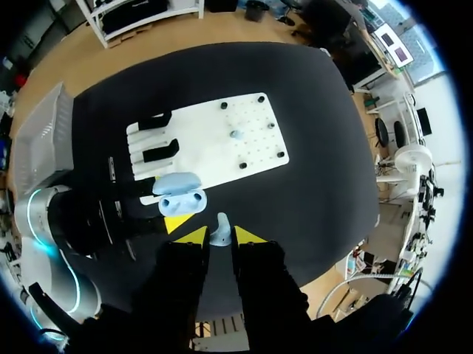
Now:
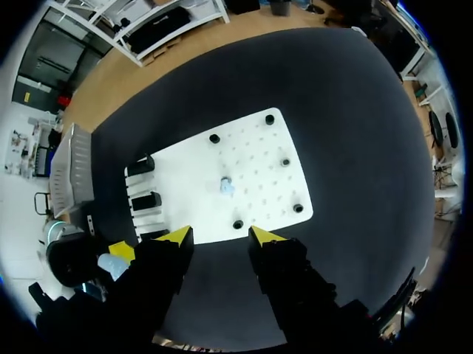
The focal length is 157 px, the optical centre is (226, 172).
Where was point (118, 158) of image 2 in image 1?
[114, 120]
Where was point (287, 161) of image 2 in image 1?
[273, 125]
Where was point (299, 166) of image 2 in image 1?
[279, 130]
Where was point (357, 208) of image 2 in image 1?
[316, 161]
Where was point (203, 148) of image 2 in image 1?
[213, 111]
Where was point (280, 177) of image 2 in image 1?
[268, 135]
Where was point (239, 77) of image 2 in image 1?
[238, 68]
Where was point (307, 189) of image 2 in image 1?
[284, 145]
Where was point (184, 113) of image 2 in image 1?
[194, 85]
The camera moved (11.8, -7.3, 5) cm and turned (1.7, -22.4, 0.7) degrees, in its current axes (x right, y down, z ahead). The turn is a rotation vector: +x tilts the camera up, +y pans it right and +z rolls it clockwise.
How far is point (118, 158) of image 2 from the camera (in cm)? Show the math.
In image 1: (114, 120)
Lens distortion: too large to triangulate
Depth ~ 28.4 cm
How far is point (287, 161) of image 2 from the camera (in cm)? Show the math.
In image 1: (273, 125)
Lens distortion: small
With the camera's turn undone = (273, 125) rotated by (-1.7, 22.4, -0.7) degrees = (352, 119)
Disparity in x = 352 - 287 = 65 px
Pixels from centre = 352 - 226 = 126 px
Depth = (focal length * move right - pixels from centre * move ahead) / disparity = (157 * 11.8 - 126 * 5) / 65 = (1852.6 - 630) / 65 = 1222.6 / 65 = 18.8 cm
